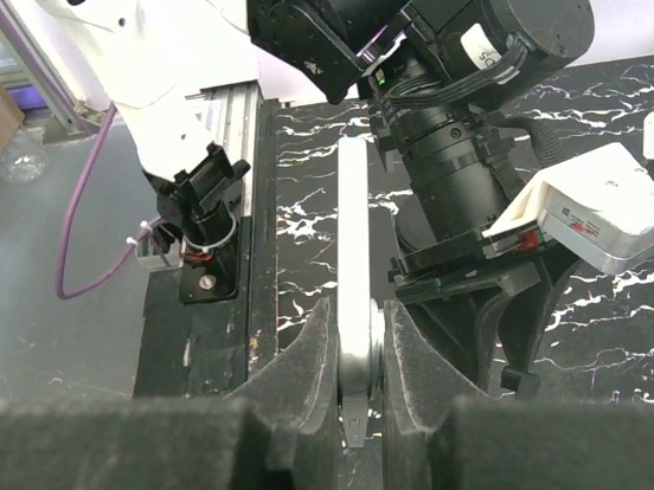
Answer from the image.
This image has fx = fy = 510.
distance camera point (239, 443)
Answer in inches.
1.5 inches
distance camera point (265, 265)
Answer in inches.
25.1 inches
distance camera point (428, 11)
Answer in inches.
9.2 inches
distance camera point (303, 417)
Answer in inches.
2.7 inches
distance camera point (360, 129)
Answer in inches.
30.0 inches
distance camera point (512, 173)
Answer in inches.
10.4 inches
